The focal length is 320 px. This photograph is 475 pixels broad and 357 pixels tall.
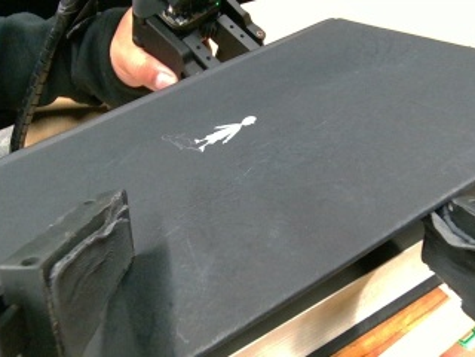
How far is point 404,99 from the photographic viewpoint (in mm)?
131

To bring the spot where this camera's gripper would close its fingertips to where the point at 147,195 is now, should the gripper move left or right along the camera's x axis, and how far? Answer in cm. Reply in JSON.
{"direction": "left", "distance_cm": 4.6}

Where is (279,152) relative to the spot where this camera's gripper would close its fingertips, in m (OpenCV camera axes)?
(0.003, -0.016, 0.011)

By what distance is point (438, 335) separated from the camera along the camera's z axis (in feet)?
0.571

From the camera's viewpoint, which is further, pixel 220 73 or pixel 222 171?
pixel 220 73

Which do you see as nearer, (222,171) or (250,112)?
(222,171)

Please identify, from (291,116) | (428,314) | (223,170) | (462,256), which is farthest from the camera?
(428,314)

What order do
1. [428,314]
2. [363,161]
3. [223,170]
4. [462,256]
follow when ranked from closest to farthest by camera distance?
1. [462,256]
2. [363,161]
3. [223,170]
4. [428,314]

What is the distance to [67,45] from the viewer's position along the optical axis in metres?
0.275

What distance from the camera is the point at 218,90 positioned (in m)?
0.184

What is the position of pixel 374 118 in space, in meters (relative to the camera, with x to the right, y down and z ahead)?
(0.054, -0.024, 0.125)

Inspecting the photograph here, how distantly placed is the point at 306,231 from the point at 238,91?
4.30 inches

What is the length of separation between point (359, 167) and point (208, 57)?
143 millimetres

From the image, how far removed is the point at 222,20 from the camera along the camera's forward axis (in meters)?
0.227

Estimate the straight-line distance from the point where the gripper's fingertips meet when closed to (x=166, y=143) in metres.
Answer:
0.068

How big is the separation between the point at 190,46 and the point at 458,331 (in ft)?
0.751

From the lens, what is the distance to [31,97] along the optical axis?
29.6 cm

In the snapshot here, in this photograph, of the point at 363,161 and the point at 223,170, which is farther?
the point at 223,170

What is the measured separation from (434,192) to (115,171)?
4.88 inches

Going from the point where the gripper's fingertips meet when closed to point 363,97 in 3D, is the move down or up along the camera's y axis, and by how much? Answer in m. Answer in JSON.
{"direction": "up", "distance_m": 0.043}

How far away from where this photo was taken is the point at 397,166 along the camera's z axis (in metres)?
0.098

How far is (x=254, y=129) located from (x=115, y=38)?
0.167 metres

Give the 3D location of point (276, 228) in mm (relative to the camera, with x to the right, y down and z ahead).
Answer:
(11, 14, 93)

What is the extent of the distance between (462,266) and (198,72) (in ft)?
0.583

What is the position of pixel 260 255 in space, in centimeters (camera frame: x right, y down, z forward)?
(0.6, 2.1, 8.8)

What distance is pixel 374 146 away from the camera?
4.28 inches

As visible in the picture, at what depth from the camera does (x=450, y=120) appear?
0.108 m
